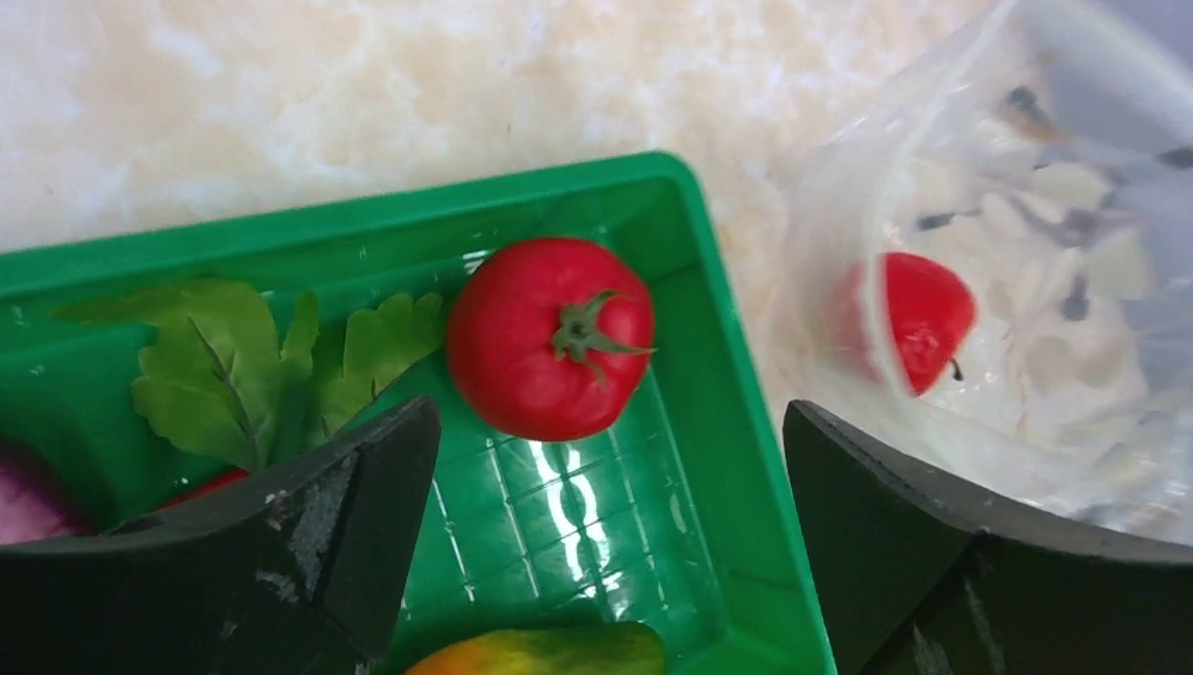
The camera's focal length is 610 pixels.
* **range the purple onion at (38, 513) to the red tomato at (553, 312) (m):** 0.149
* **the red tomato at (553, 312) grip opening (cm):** 7.4
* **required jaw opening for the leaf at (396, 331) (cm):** 2.6
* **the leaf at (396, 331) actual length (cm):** 6.2
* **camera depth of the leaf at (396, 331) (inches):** 9.3
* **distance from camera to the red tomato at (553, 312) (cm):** 21.3
